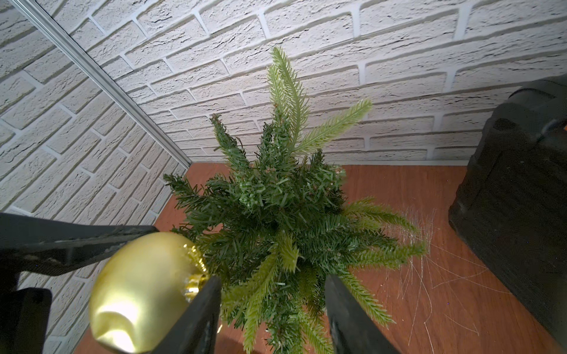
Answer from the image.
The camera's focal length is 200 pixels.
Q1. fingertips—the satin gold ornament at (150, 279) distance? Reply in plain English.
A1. Straight-line range from the fingertips to the satin gold ornament at (150, 279): 0.059 m.

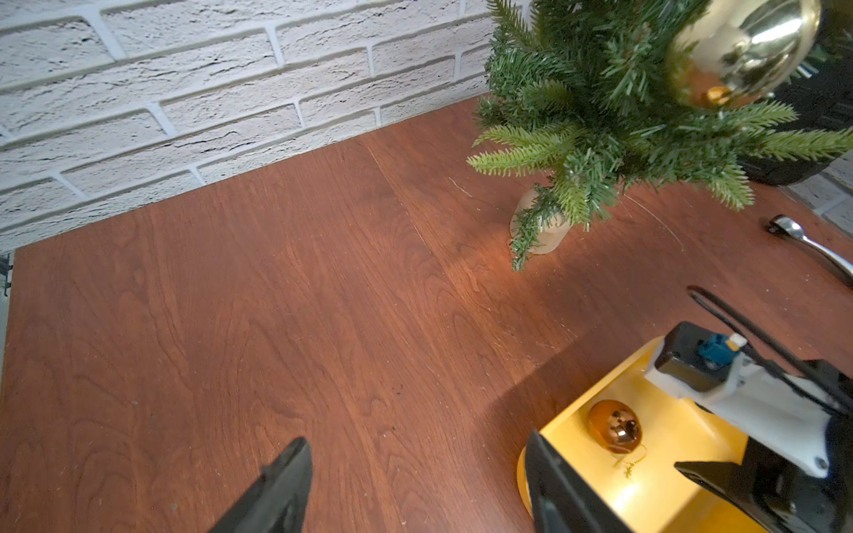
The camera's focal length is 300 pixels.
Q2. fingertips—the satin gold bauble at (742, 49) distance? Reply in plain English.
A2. Straight-line range from the fingertips to the satin gold bauble at (742, 49): 0.226 m.

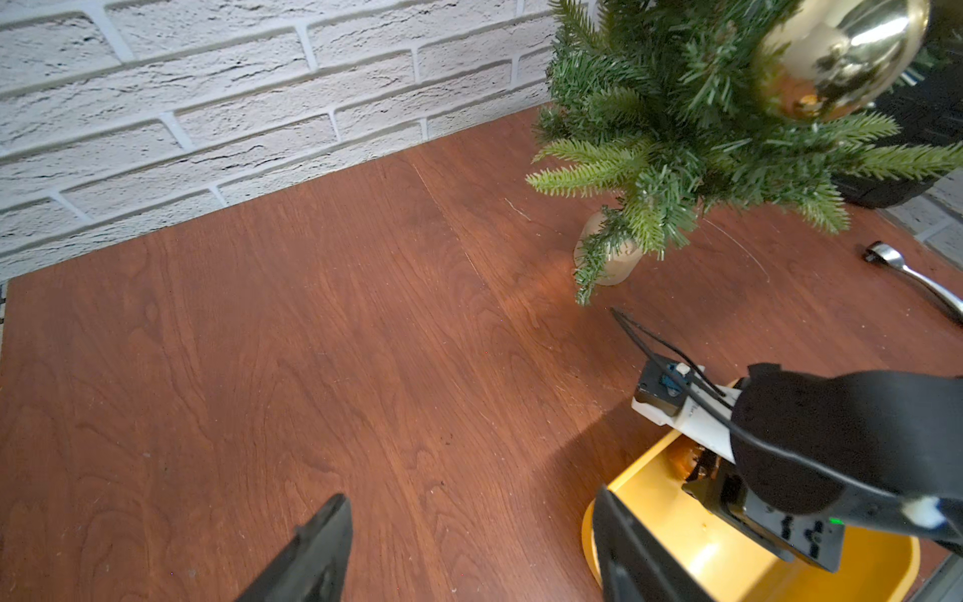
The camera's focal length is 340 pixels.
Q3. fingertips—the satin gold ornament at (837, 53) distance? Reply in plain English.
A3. Straight-line range from the fingertips to the satin gold ornament at (837, 53): 0.225 m.

